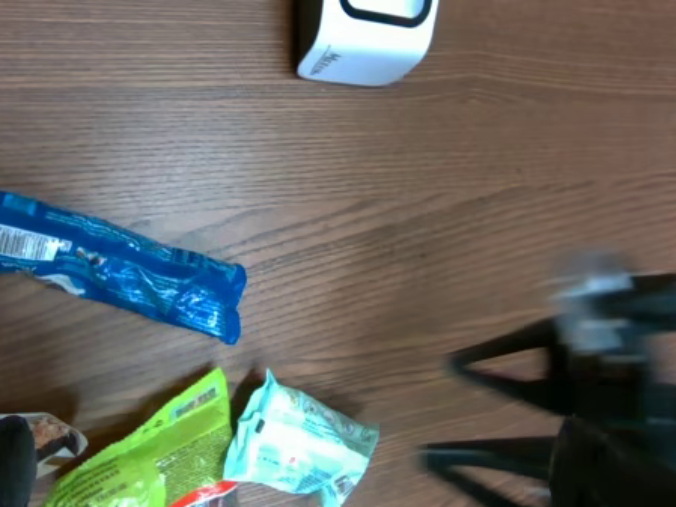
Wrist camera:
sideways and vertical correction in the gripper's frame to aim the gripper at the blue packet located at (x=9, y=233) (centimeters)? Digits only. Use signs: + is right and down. (-16.1, 3.4)
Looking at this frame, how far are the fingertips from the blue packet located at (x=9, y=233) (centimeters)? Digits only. 25.5
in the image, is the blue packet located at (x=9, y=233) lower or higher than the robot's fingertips higher
